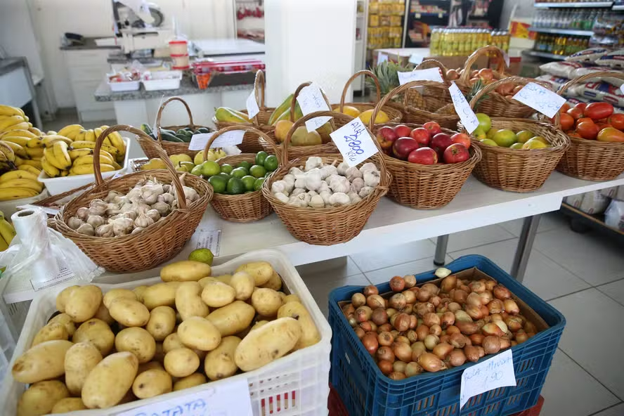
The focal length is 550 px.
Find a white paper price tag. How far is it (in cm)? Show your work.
Location: (488, 376)
Edge pixels: (459, 393), (513, 360)
Size in pixels = sqrt((513 - 459)**2 + (393 - 360)**2) = 63 px
True size ~ 14.2 cm
Distance = focal length * true size / size in pixels = 550 * 14.2 / 63 = 124.0 cm
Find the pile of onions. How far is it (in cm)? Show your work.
Location: (435, 322)
Edge pixels: (353, 328), (533, 324)
Size in pixels = sqrt((533 - 353)**2 + (328 - 324)**2) = 180 px
True size ~ 45.2 cm
Distance = focal length * true size / size in pixels = 550 * 45.2 / 180 = 138.1 cm
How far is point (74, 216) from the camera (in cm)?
126.7
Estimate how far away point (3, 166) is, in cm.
178.4
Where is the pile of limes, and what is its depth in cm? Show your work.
Location: (237, 174)
Edge pixels: (192, 173), (277, 168)
Size in pixels = sqrt((277 - 192)**2 + (173 - 168)**2) = 85 px
True size ~ 23.1 cm
Distance = focal length * true size / size in pixels = 550 * 23.1 / 85 = 149.5 cm
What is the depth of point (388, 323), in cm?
139.8
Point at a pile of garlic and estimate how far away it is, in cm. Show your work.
Location: (129, 210)
Edge pixels: (70, 227), (195, 190)
Size in pixels = sqrt((195 - 70)**2 + (227 - 190)**2) = 130 px
True size ~ 30.4 cm
Distance = focal length * true size / size in pixels = 550 * 30.4 / 130 = 128.6 cm
